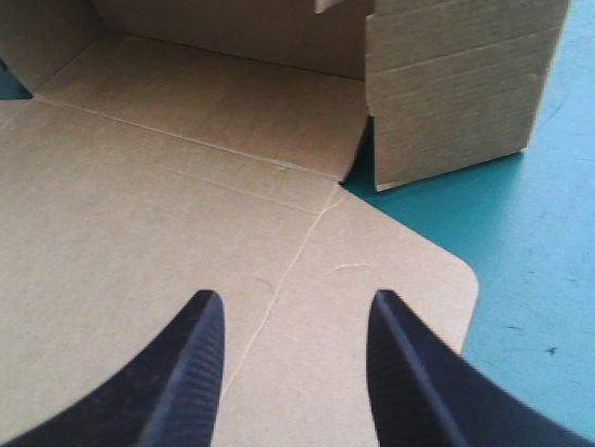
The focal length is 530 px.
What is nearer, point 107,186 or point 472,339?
point 472,339

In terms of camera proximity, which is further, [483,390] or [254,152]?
[254,152]

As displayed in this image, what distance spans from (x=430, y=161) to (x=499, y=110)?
48 mm

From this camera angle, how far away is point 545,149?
13.42 inches

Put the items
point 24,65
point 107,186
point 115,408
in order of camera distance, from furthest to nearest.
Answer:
point 24,65, point 107,186, point 115,408

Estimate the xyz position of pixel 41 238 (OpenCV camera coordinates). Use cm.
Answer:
(-16.4, 0.9, 34.2)

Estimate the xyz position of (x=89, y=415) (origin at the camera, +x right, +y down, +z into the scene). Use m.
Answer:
(-0.028, 0.025, 0.073)

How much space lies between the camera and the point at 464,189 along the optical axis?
330 mm

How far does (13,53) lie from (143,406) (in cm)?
42.0

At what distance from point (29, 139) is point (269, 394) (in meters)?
0.271

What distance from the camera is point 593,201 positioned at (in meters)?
0.315

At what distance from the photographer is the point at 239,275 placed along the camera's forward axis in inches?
12.21

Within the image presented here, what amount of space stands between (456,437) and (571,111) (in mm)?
345

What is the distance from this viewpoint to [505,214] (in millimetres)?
316

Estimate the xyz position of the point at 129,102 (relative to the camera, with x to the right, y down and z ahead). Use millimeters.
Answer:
(-132, -95, 411)

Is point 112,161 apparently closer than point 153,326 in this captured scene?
No

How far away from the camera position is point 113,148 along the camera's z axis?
0.383 meters

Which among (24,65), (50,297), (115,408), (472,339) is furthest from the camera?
(24,65)

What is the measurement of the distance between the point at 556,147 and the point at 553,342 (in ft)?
0.434

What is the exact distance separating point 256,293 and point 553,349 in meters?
0.153

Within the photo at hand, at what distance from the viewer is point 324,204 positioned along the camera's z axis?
33.4 centimetres

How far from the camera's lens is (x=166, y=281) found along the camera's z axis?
0.313 m

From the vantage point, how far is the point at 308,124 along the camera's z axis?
0.376 metres
